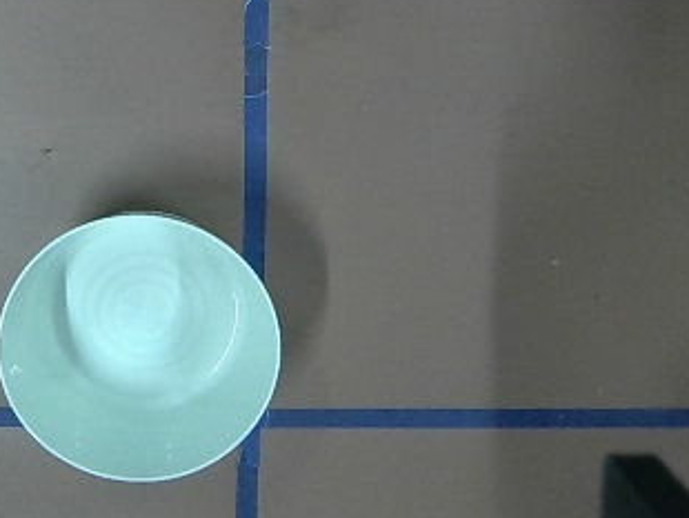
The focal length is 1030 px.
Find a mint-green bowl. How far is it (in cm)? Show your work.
Location: (138, 347)
Edges: (40, 250), (237, 447)
Apparent size = √((237 - 40)² + (447 - 250)²) = 279 px
Actual size ≈ 12.1 cm
Distance from the camera = focal length · actual size / apparent size = 1030 · 12.1 / 279 = 44.7 cm
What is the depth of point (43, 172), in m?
0.465
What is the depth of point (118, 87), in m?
0.458
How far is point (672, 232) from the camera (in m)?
0.470
